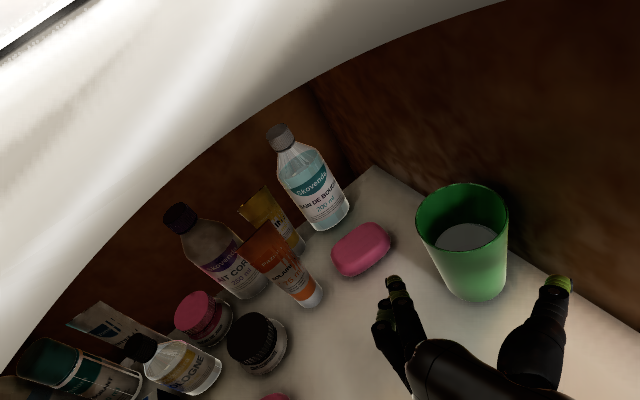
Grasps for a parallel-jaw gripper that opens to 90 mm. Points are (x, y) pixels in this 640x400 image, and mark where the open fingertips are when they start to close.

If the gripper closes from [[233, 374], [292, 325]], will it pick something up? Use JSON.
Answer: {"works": false, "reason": "blocked"}

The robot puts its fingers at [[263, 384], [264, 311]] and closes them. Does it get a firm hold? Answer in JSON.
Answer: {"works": true}

